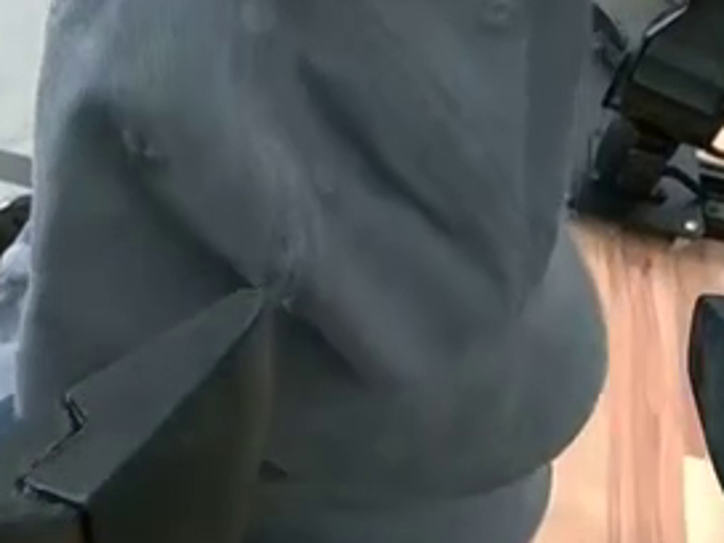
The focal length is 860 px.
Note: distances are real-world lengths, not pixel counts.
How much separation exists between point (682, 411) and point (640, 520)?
0.308ft

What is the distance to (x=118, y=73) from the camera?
20.5 cm

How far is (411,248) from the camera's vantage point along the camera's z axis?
24.6 centimetres

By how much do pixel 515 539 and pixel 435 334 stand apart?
13.1 cm

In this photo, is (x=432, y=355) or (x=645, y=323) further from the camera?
(x=645, y=323)

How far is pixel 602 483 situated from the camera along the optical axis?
1.842ft

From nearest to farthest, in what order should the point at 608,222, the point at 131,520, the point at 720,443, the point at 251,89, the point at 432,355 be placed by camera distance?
the point at 131,520, the point at 720,443, the point at 251,89, the point at 432,355, the point at 608,222

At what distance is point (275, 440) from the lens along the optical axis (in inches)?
10.49

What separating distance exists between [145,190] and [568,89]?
0.392ft

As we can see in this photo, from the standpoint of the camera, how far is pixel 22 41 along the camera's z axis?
1.890 meters

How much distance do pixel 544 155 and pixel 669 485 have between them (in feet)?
1.293

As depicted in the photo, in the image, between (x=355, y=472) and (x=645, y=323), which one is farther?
(x=645, y=323)

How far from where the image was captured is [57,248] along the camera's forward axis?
219mm

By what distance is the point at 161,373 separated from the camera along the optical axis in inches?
3.34

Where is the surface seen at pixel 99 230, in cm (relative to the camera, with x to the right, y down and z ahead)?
(-6.5, -1.1, 21.9)

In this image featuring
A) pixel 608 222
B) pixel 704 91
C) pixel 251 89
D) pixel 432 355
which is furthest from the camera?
pixel 608 222

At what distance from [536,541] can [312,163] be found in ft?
1.239

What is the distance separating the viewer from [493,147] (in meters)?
0.236

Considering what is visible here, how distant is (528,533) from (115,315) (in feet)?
0.670

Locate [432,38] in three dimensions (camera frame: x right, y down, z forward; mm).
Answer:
(19, -62, 224)

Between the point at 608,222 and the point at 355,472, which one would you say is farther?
the point at 608,222

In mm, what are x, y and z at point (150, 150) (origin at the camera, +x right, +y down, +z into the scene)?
(-51, -29, 209)

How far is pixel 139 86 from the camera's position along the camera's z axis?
0.205 metres
